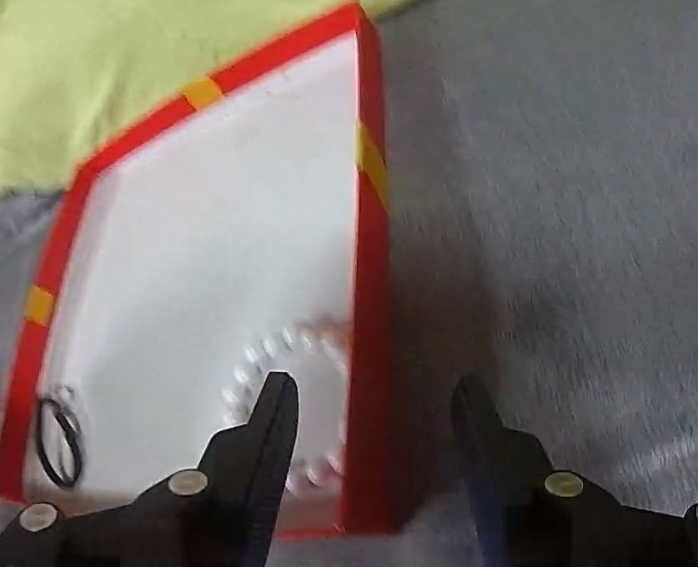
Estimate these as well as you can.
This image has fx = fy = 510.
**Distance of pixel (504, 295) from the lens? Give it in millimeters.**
170

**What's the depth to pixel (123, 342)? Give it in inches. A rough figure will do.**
11

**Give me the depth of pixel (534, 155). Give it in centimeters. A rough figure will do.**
19

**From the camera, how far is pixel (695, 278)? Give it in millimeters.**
135

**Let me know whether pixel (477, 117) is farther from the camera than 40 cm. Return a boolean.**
False

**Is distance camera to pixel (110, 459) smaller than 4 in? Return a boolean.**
False

